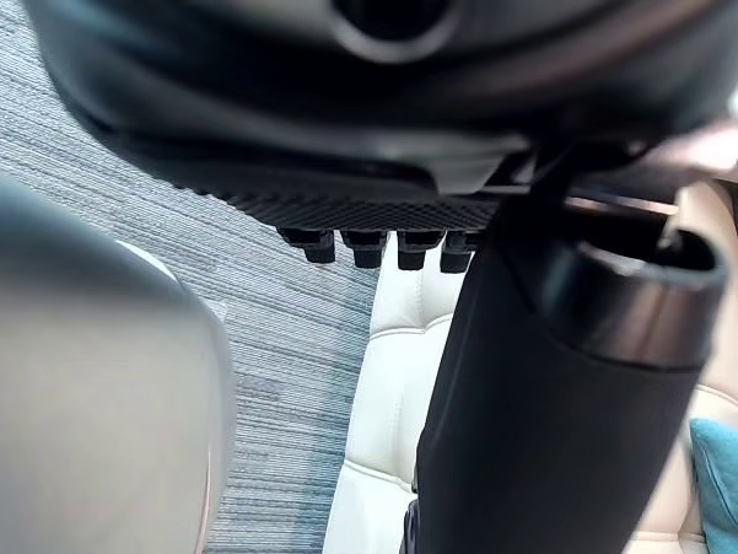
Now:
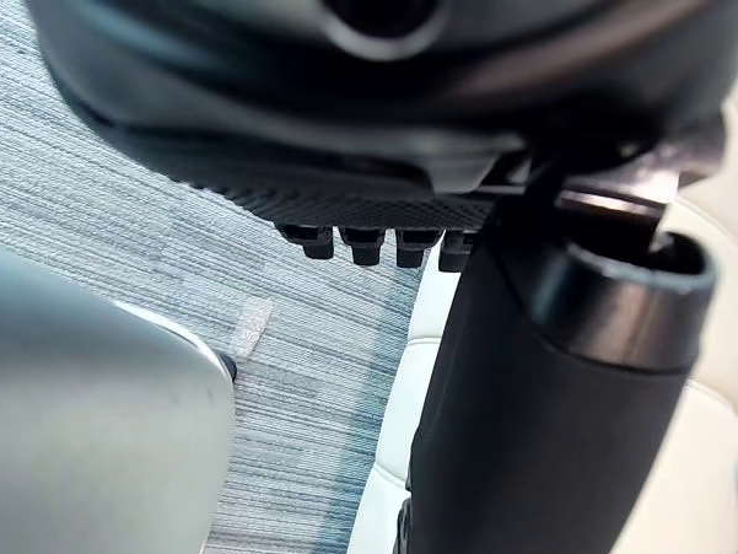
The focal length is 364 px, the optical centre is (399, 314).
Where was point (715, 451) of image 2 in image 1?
hidden
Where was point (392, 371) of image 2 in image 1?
[355, 369]
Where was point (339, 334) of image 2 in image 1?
[299, 335]
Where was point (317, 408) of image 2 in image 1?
[281, 411]
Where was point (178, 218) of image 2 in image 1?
[120, 220]
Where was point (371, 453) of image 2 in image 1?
[340, 453]
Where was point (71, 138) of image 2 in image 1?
[1, 140]
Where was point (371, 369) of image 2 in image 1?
[334, 368]
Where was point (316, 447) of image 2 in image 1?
[282, 451]
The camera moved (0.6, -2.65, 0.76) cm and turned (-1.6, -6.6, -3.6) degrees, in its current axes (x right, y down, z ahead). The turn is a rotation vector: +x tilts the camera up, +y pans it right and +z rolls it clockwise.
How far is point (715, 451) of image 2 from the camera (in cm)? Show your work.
In image 1: hidden, so can't triangulate
Depth ≈ 36.4 cm
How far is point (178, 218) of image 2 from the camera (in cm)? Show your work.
In image 1: (120, 220)
Lens distortion: small
Without the rotation = (120, 220) rotated by (1.6, 6.6, 3.6) degrees = (186, 202)
Shift in y = 202 − 218 = -16 px
Pixels from centre = 202 − 314 = -112 px
Depth = (focal length × move down − pixels from centre × move ahead) / shift = (364 × (-2.65) − (-112) × 0.76) / (-16) = (-964.6 − (-85.12)) / (-16) = -879.48 / (-16) = 55.0 cm
